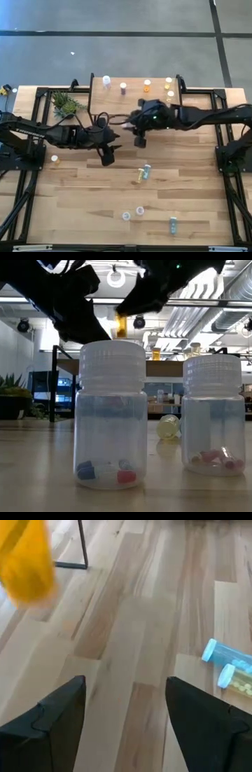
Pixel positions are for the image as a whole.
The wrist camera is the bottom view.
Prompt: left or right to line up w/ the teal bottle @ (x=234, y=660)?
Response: right

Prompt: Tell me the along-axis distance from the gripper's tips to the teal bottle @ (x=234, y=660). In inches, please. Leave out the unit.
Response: 5.2

